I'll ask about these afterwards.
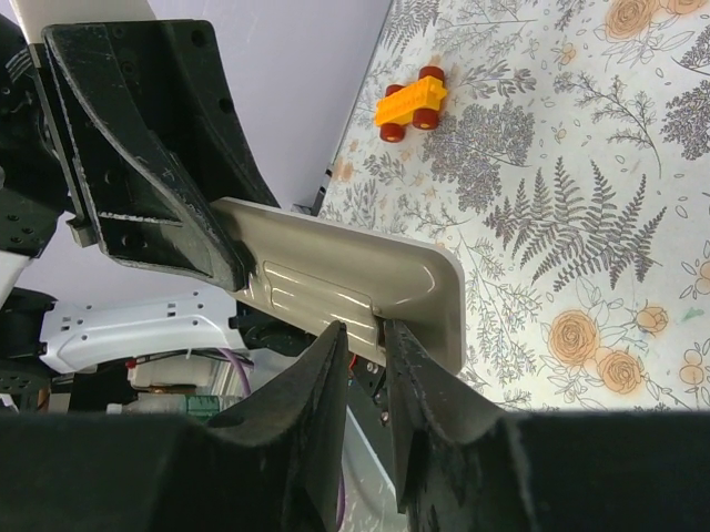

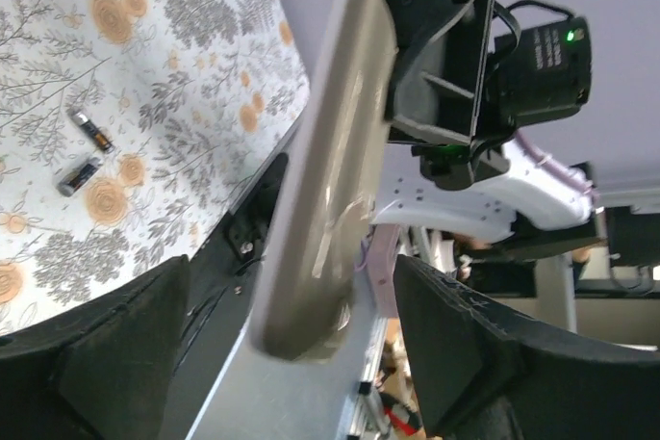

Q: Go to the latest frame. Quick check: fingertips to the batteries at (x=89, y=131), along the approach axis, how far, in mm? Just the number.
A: 195
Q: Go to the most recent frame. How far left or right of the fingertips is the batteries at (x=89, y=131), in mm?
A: left by 177
